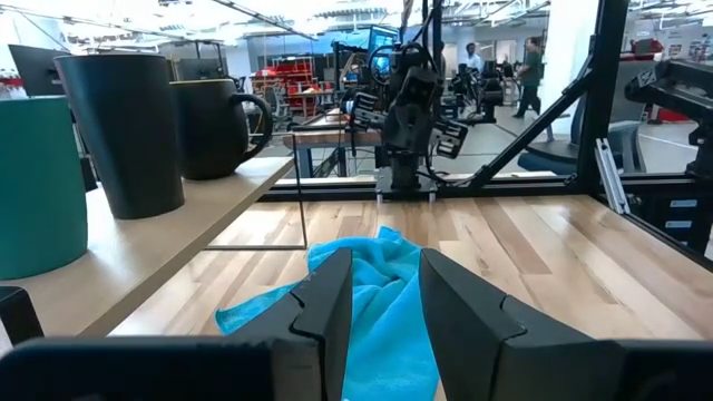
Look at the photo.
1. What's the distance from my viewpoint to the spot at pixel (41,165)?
8.2 inches
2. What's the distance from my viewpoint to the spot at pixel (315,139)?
74.4 inches
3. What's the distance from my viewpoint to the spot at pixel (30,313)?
5.7 inches
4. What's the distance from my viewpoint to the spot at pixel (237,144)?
16.7 inches
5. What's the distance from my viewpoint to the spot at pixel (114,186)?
11.8 inches
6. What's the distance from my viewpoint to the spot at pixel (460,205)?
28.1 inches
